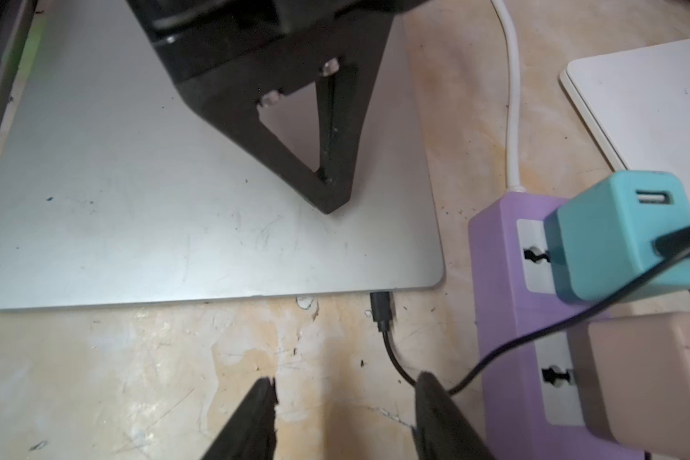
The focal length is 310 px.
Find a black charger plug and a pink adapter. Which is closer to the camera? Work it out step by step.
Black charger plug: at (381, 308), depth ≈ 15.5 cm
Pink adapter: at (663, 386), depth ≈ 10.4 cm
Compare the depths: 10.4 < 15.5
Answer: pink adapter
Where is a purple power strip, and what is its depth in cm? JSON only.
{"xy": [514, 329], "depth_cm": 14.1}
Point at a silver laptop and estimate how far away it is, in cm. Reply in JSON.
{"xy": [181, 217], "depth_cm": 15.2}
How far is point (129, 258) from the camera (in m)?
0.143
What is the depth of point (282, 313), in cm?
15.4
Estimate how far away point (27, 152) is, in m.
0.154
